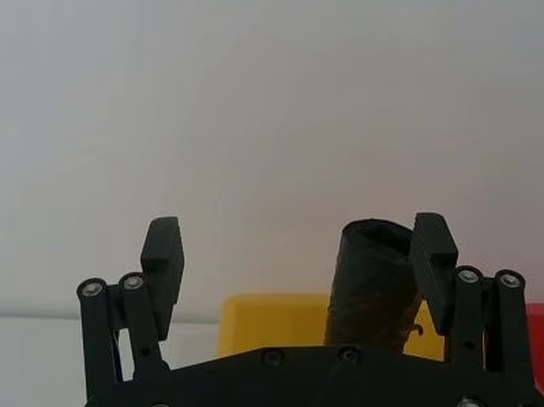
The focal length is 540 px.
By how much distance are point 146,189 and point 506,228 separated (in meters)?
0.307

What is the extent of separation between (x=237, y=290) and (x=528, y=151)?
0.901 feet

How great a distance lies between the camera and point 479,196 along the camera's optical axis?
44.1cm

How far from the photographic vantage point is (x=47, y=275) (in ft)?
1.633

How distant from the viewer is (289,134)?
0.436 metres

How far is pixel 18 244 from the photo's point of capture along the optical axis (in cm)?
48.5

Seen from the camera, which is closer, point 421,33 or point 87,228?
point 421,33

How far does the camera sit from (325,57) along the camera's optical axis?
0.408m

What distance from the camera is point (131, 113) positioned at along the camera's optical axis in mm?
433

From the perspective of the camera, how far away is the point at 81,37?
16.08 inches

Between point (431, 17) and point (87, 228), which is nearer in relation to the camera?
point (431, 17)

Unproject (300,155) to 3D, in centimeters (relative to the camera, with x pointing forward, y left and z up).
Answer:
(44.4, -2.4, 4.0)

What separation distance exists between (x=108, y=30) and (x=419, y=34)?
0.771 ft

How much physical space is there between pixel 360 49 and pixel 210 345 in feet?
0.930

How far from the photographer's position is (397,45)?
400mm

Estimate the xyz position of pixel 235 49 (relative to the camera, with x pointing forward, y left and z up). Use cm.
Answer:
(40.8, 2.8, 11.8)

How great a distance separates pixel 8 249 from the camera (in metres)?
0.487

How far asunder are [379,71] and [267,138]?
0.339ft

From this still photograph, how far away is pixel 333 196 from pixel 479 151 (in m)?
0.123

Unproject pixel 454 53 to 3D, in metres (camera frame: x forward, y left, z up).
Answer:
(0.397, -0.137, 0.113)
